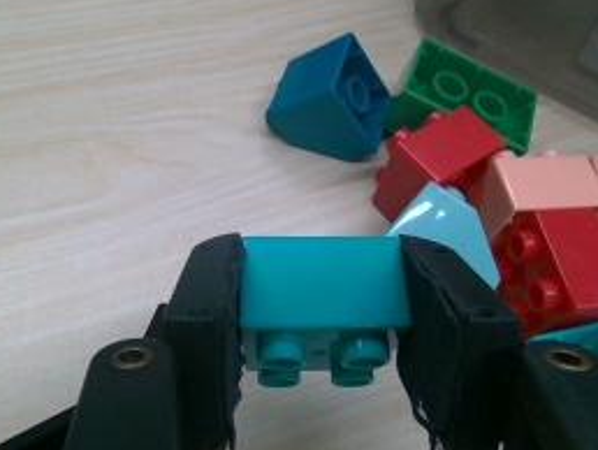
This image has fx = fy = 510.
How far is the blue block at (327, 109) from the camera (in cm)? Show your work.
Real size ≈ 4.3 cm
Opposite edges: (316, 152), (348, 33)
Size in the image = √((348 − 316)² + (152 − 33)²) = 123 px
Distance = focal length × real size ÷ size in the image = 510 × 4.3 ÷ 123 = 17.8 cm
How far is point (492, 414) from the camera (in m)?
0.078
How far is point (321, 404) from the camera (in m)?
0.145
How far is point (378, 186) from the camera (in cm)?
17.4
